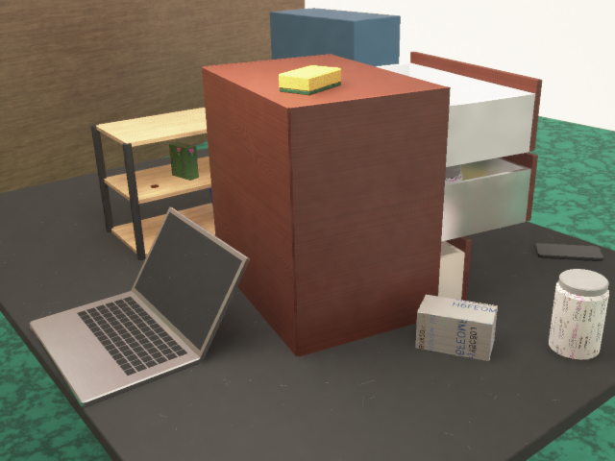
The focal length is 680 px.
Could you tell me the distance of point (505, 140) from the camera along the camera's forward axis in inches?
49.63

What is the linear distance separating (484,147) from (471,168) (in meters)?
0.23

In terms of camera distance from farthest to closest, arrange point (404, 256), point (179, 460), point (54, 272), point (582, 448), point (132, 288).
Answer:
point (582, 448) > point (54, 272) > point (132, 288) > point (404, 256) > point (179, 460)

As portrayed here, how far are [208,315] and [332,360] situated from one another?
23.4cm

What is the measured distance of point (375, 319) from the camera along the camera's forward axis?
1255 mm

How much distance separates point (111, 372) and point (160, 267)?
27.4cm

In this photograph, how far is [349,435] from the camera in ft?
3.32

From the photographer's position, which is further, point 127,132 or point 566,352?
point 127,132

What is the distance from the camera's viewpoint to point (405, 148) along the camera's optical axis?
115.1 cm

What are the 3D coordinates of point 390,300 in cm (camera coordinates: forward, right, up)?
(125.5, 15.3, -12.8)

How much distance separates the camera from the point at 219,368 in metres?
1.18

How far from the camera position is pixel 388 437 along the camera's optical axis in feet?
3.30

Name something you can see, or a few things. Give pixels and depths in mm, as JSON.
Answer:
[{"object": "sponge", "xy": [309, 80], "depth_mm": 1106}, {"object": "phone", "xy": [569, 252], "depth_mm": 1561}, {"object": "box", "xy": [184, 160], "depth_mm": 1660}]

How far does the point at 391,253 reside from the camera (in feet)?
3.99

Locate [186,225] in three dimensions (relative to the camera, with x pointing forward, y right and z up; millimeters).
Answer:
(1350, -238, 10)

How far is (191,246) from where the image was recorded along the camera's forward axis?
4.314 ft

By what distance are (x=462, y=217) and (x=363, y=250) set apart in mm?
222

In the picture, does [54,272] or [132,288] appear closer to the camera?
[132,288]
